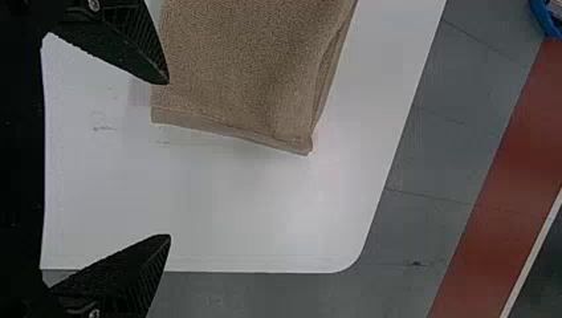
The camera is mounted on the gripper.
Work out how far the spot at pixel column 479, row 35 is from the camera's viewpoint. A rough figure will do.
It's 1.4 m away.

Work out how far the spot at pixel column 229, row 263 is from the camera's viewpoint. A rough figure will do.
It's 0.3 m away.

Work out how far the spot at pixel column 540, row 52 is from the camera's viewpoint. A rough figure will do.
It's 1.6 m away.

